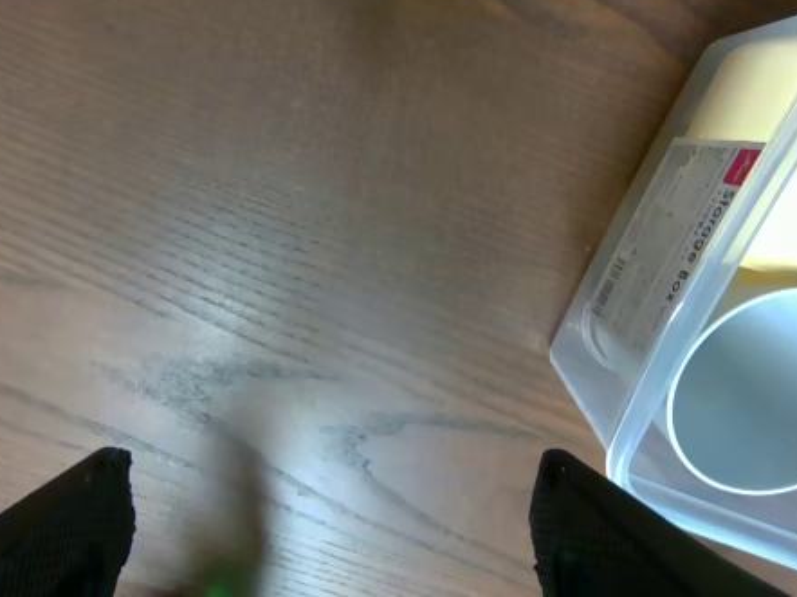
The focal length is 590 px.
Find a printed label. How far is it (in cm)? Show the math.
Pixel: (705, 166)
Edges: (613, 334), (720, 140)
Apparent size = sqrt((720 - 613)^2 + (334 - 140)^2) = 222 px
True size ≈ 7.9 cm
Distance from the camera = focal length * true size / apparent size = 590 * 7.9 / 222 = 21.0 cm
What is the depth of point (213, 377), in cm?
29.4
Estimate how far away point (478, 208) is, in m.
0.269
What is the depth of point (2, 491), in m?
0.315
